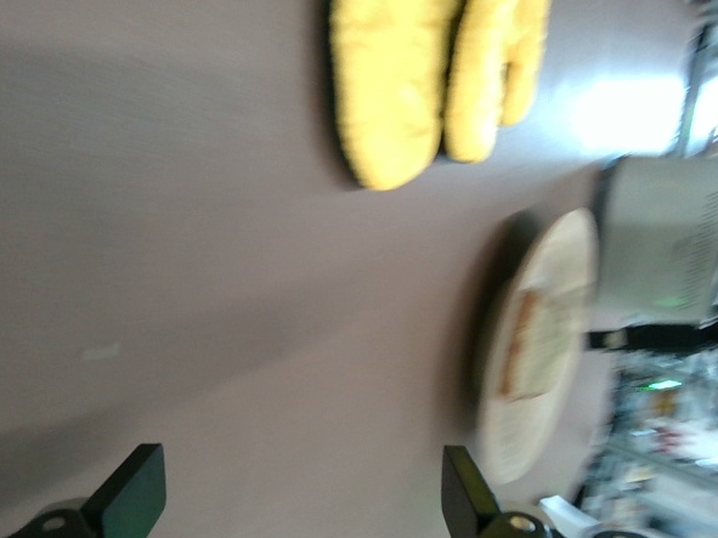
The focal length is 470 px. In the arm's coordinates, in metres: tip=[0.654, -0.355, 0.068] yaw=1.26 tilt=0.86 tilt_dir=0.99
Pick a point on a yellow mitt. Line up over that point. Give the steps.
Yellow mitt: pixel (501, 38)
Going straight down, the gripper lands at: (187, 404)
Gap right in the picture ≈ 0.215 m
Gap up in the picture ≈ 0.174 m
Picture right, in the arm's axes = (cos(yaw), sin(yaw)) = (cos(1.26), sin(1.26)) = (0.306, 0.952)
Picture up, in the arm's axes = (-sin(yaw), cos(yaw)) = (-0.952, 0.306)
Move = gap right · picture right + gap up · picture up = 0.215 · (0.306, 0.952) + 0.174 · (-0.952, 0.306) = (-0.100, 0.258) m
Target = tip + move = (0.654, -0.355) + (-0.100, 0.258) = (0.554, -0.097) m
Length of the move = √((-0.100)² + 0.258²) = 0.277 m
Lined up already (within 0.02 m)? 0.277 ≥ 0.02, so no
